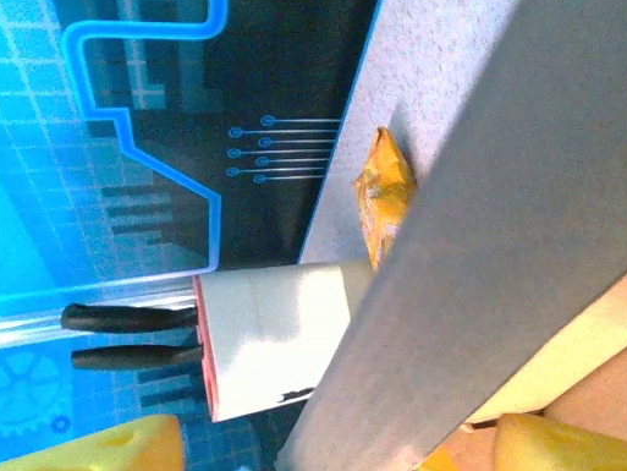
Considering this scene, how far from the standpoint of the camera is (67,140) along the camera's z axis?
558 mm

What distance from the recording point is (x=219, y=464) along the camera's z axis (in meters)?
0.776

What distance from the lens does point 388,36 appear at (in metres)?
0.463

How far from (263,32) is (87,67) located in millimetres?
179

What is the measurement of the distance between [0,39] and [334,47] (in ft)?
1.050

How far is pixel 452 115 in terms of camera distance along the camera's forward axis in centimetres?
38.0

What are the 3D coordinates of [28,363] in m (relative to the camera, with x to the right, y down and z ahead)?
(-0.484, 0.219, 0.813)

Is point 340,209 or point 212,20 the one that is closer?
point 212,20

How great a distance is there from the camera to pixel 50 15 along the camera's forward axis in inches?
17.39

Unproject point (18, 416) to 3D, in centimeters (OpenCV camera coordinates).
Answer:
(-47.4, 29.1, 76.4)

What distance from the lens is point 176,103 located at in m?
0.551

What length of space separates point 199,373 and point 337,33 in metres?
0.616

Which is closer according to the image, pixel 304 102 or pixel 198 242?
pixel 304 102

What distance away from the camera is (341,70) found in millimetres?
568

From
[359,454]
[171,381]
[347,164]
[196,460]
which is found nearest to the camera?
[359,454]

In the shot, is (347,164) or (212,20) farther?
(347,164)

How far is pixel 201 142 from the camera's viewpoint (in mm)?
609

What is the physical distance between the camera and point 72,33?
0.459m

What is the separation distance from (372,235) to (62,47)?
1.129ft

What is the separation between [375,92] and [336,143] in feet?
0.550

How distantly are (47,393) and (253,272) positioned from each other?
54.1 centimetres

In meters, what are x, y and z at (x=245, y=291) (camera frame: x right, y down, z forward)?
(-0.066, 0.055, 0.462)

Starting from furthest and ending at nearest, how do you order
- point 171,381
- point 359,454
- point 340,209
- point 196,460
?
point 171,381
point 196,460
point 340,209
point 359,454
